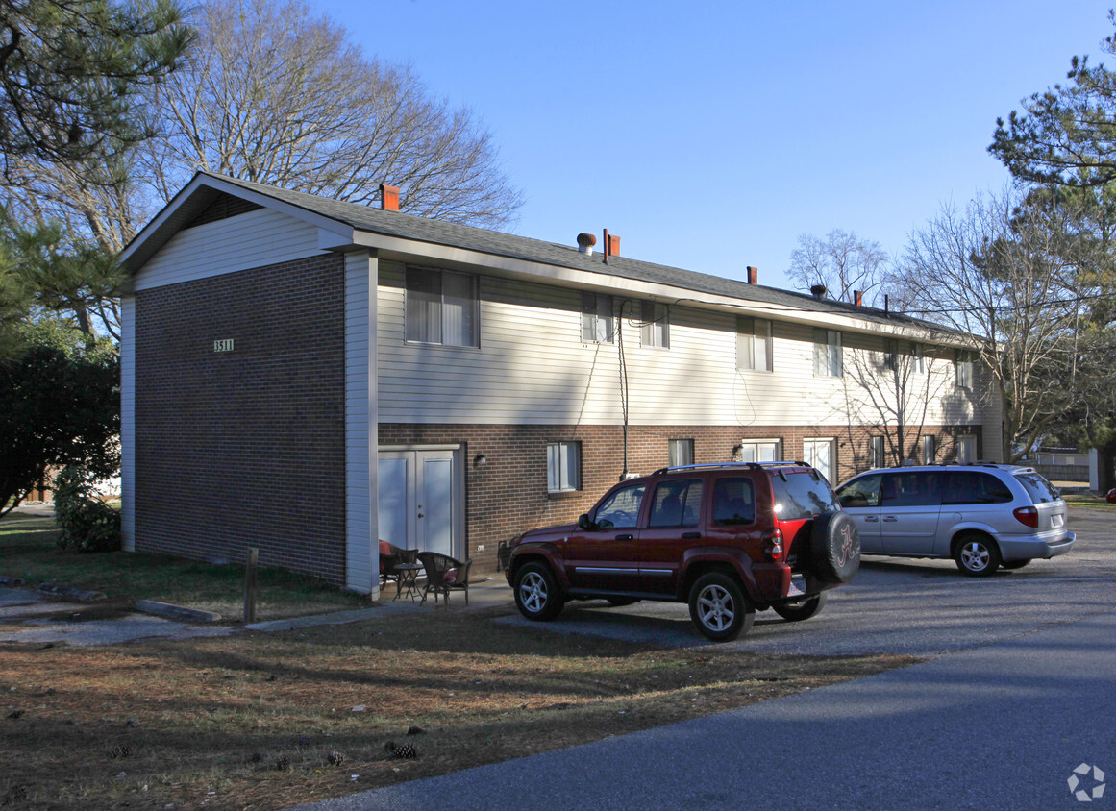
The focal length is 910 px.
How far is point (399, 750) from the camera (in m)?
5.812
